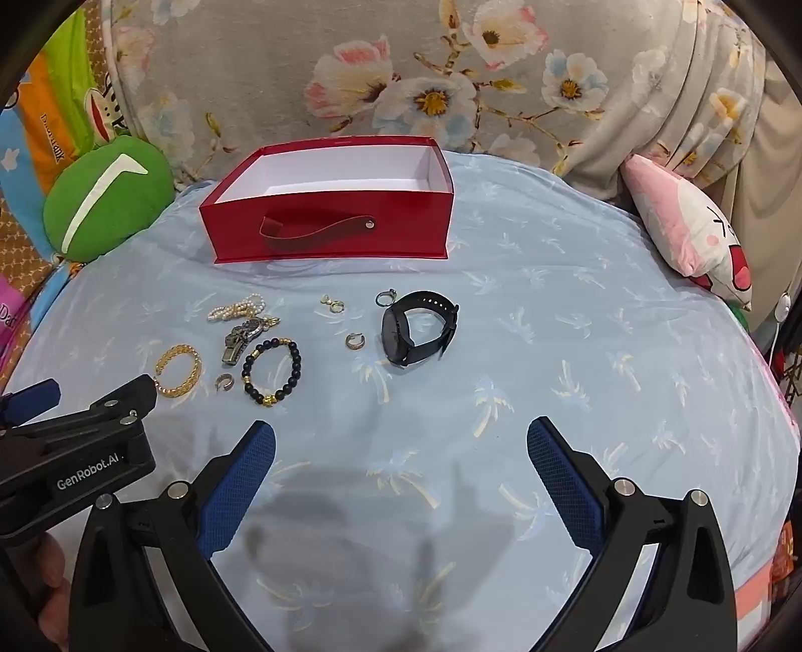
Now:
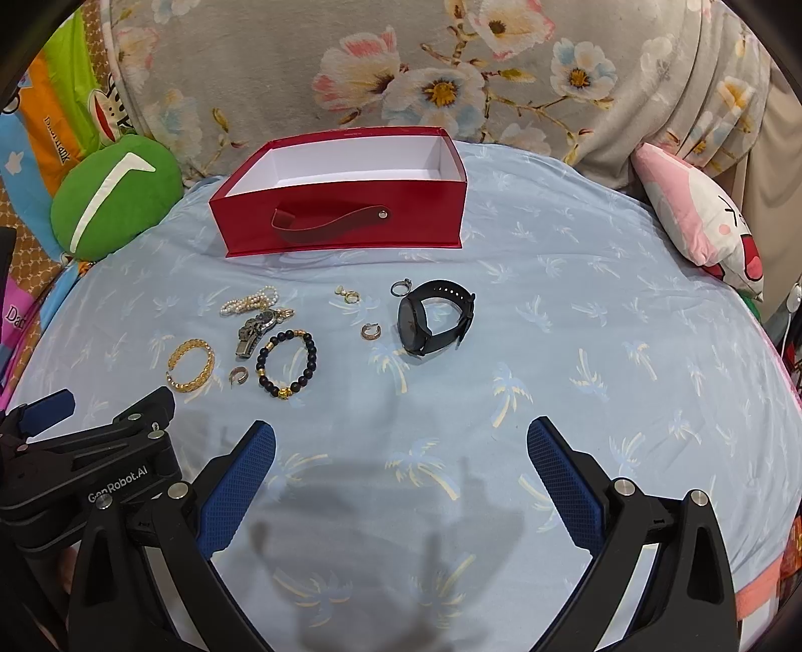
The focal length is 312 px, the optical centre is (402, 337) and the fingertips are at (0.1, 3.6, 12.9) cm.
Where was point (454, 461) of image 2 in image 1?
[435, 469]
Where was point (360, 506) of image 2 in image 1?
[347, 512]
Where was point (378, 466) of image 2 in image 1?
[360, 474]
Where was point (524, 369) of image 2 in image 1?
[506, 380]
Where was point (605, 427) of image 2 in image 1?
[588, 437]
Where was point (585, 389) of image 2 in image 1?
[567, 400]
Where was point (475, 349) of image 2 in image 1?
[458, 360]
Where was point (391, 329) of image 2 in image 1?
[375, 339]
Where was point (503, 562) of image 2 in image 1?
[484, 570]
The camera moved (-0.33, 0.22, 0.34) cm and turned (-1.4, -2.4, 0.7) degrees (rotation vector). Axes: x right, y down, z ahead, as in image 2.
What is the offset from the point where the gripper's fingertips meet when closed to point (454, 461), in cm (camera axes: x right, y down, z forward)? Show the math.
Match in image 1: (435, 469)
Lens distortion: small
With the camera's turn undone = (435, 469) rotated by (1.4, 2.4, -0.7) degrees = (449, 460)
Parallax in x = 449 - 454 = -5 px, too small to triangulate
Estimated depth: about 20.6 cm
Right of the camera: about 3.6 cm
Down from the camera: about 8.8 cm
From the fingertips = (right, down, depth) - fingertips = (3.6, 8.8, 20.6) - (0.1, 3.6, 12.9) = (3.5, 5.2, 7.7) cm
If I closed now, would that point be between the fingertips? no
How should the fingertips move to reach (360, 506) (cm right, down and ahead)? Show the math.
Match in image 1: (347, 512)
Lens distortion: too large to triangulate
Estimated depth: about 18.3 cm
Right of the camera: about -2.8 cm
Down from the camera: about 11.2 cm
From the fingertips = (right, down, depth) - fingertips = (-2.8, 11.2, 18.3) - (0.1, 3.6, 12.9) = (-2.9, 7.6, 5.4) cm
If I closed now, would that point be between the fingertips? no
